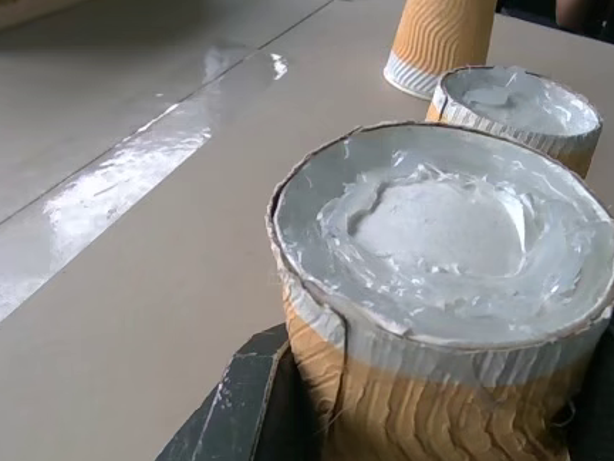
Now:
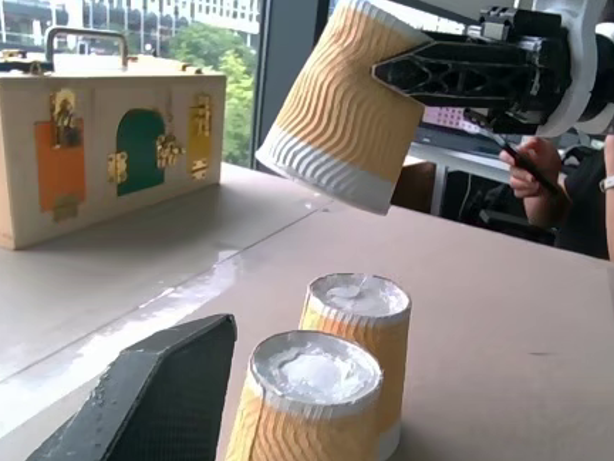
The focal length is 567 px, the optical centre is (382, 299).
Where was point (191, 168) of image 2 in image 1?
out of view
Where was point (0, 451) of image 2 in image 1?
out of view
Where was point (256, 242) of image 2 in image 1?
[270, 40]
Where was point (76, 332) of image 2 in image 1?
[56, 170]
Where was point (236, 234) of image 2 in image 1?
[242, 29]
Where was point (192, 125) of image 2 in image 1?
out of view
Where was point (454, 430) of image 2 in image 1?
hidden
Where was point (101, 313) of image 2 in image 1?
[86, 142]
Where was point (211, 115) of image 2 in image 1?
out of view
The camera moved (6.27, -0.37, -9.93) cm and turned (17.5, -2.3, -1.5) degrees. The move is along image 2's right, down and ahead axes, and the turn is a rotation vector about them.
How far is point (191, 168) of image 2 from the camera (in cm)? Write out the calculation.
Same point in image 1: out of view, so can't triangulate
Estimated depth: about 64.4 cm
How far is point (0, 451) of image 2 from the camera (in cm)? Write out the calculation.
Same point in image 1: out of view, so can't triangulate
Estimated depth: about 26.2 cm
